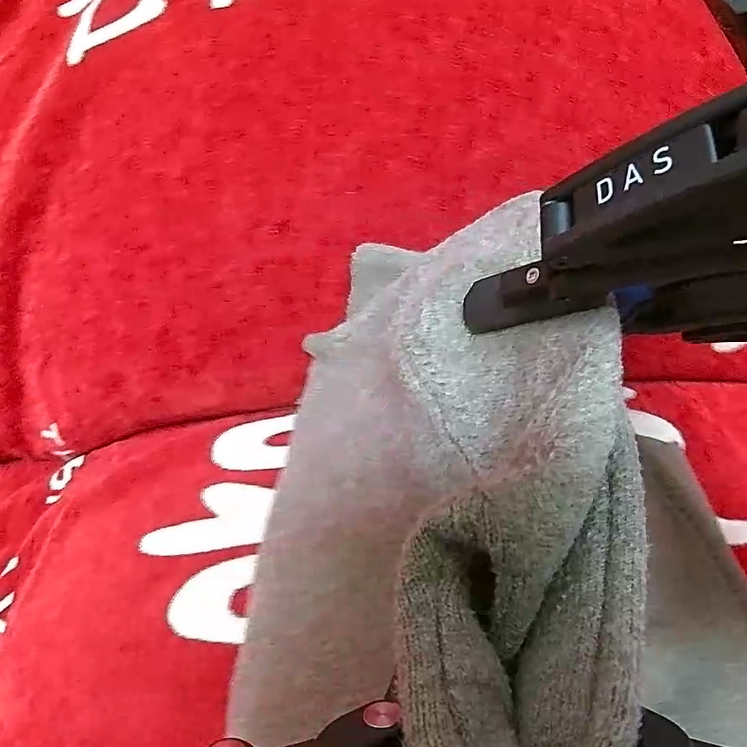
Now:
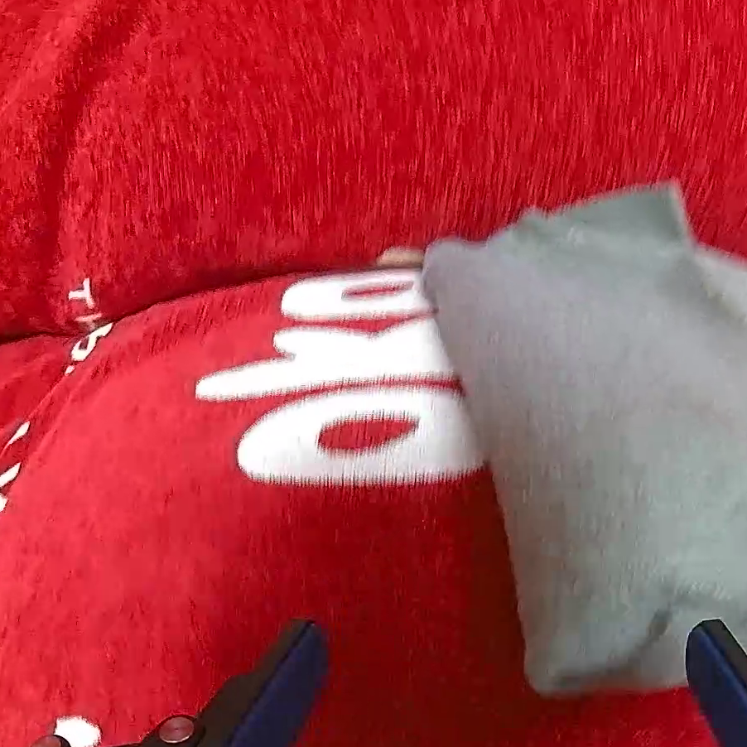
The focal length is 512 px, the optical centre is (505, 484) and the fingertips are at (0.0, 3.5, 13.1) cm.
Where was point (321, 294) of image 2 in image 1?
[245, 444]
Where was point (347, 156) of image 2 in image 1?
[240, 325]
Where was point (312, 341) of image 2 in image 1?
[234, 500]
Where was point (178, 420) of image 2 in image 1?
[132, 573]
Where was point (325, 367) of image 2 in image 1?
[241, 526]
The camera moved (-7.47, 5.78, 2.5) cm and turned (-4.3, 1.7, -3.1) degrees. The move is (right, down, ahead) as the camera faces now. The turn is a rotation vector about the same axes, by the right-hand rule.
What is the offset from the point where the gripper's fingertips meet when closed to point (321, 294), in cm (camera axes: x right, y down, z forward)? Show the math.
Same point in image 1: (245, 444)
Lens distortion: too large to triangulate
Depth ≈ 30.0 cm
Right of the camera ≈ -11.9 cm
Down from the camera ≈ -12.3 cm
Offset = (right, down, depth) - fingertips = (-11.9, -12.3, 30.0) - (0.0, 3.5, 13.1) = (-11.9, -15.8, 16.9) cm
Would the fingertips close on that exact spot? no
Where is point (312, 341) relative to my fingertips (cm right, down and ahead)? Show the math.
Same point in image 1: (234, 500)
Lens distortion: too large to triangulate
Depth ≈ 26.3 cm
Right of the camera ≈ -10.7 cm
Down from the camera ≈ -7.9 cm
Offset = (right, down, depth) - fingertips = (-10.7, -7.9, 26.3) - (0.0, 3.5, 13.1) = (-10.7, -11.4, 13.2) cm
Would the fingertips close on that exact spot? no
